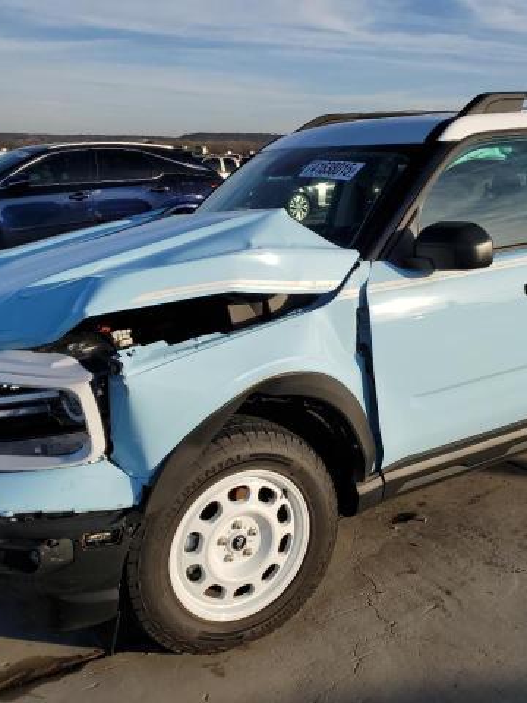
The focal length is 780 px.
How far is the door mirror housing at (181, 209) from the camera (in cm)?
446.1
